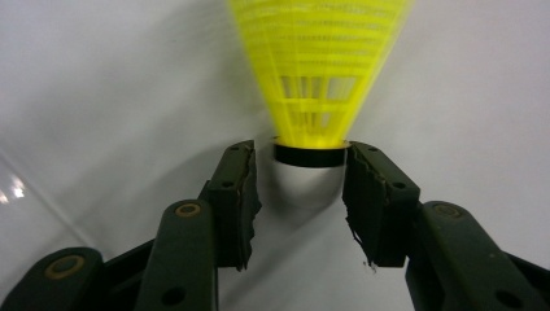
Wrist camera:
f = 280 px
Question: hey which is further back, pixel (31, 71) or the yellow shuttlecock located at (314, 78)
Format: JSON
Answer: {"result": "pixel (31, 71)"}

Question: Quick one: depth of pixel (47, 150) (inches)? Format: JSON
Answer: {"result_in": 4.2}

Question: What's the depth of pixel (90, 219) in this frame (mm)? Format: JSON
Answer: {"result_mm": 109}

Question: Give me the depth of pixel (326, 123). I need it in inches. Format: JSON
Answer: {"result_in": 3.3}

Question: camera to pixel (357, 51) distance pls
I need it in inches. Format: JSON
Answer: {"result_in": 3.0}

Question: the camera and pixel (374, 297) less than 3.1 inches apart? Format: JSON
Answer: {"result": false}

